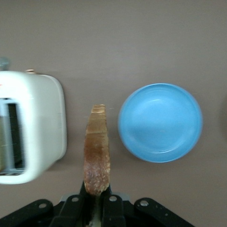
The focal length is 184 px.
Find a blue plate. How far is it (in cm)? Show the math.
Pixel: (160, 122)
Edge pixels: (118, 123), (202, 123)
Span in pixels = 202 − 118 = 84 px
Real span ≈ 20.2 cm
Depth = focal length × real span ÷ span in pixels = 184 × 20.2 ÷ 84 = 44.2 cm
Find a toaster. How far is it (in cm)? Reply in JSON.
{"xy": [36, 127], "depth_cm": 34.4}
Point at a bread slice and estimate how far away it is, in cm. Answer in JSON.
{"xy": [97, 151], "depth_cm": 13.4}
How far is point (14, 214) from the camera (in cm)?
10.1
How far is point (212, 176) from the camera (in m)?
0.48
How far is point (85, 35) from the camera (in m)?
0.46
